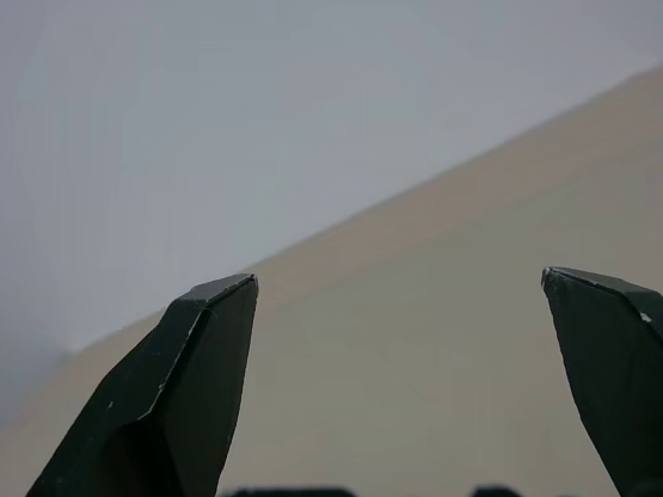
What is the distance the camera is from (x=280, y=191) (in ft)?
2.190

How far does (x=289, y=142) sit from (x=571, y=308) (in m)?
0.570

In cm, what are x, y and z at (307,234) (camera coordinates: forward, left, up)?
(70.1, 3.4, 2.1)

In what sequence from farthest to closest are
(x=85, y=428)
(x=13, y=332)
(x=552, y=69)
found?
(x=13, y=332) → (x=552, y=69) → (x=85, y=428)

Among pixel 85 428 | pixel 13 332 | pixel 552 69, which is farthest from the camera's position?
pixel 13 332

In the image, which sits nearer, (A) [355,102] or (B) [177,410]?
(B) [177,410]

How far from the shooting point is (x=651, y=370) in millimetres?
68

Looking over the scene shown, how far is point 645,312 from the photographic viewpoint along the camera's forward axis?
0.071 metres

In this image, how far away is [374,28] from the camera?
0.558 m

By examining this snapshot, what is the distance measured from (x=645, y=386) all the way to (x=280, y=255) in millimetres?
643

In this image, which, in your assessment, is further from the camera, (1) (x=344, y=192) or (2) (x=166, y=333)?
(1) (x=344, y=192)

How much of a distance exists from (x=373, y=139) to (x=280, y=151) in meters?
0.126

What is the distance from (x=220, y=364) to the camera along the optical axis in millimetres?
79

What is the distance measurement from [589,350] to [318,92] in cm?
56.0

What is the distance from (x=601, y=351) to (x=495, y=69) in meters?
0.577

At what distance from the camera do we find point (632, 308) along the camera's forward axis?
72 mm

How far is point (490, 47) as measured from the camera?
56.6cm

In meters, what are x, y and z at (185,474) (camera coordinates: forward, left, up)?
(0.067, 0.020, -0.031)

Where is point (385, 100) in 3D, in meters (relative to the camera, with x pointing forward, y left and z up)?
(0.603, -0.070, 0.191)

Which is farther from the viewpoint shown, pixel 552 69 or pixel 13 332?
pixel 13 332

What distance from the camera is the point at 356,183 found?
2.167ft

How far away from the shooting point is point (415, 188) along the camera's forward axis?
634 millimetres

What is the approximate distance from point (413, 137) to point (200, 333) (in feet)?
1.945
